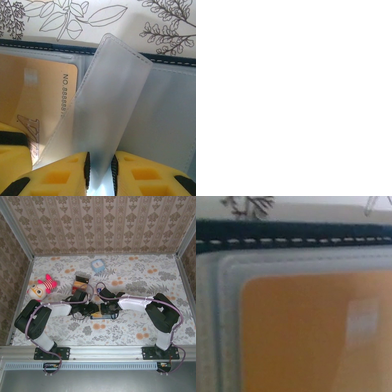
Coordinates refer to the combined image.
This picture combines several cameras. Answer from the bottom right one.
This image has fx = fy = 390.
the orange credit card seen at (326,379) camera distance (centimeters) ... 7.9
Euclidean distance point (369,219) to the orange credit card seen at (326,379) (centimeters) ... 3.8
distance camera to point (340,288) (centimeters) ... 7.7
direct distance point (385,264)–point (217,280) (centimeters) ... 3.5
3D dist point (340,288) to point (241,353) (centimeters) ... 2.2
